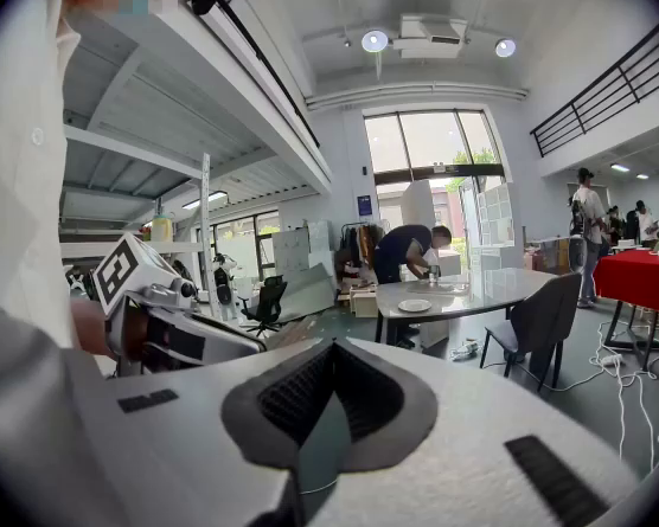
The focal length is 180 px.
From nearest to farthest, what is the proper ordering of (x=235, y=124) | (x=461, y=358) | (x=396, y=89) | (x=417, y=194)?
(x=461, y=358), (x=235, y=124), (x=417, y=194), (x=396, y=89)

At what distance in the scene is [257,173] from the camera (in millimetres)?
2911

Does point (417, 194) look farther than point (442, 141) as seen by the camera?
No

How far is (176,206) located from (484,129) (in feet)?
27.12

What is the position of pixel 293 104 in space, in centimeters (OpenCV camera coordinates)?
(-64.1, -268.7, 235.0)

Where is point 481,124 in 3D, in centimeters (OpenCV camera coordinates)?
(405.4, -360.8, 299.2)

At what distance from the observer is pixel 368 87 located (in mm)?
2908

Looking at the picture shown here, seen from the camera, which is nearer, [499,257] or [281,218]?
[499,257]

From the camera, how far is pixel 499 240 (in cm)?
269.3

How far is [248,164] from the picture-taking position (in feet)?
7.34

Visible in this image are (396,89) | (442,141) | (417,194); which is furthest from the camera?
(442,141)

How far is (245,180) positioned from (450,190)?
4.85 metres

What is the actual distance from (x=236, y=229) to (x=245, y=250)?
72.0 cm

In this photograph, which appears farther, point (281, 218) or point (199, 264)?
point (199, 264)

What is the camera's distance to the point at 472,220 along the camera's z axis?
3556mm

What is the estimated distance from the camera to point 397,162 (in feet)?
12.14

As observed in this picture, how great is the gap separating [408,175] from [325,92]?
2.94m

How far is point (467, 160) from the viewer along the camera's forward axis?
3.27 meters

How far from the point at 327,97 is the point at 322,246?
3594mm

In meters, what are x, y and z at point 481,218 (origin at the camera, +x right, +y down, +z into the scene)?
(3.253, -0.909, 3.019)

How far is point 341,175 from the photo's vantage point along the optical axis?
3811 mm

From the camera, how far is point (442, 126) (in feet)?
10.83

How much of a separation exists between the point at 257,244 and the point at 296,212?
152.9 cm
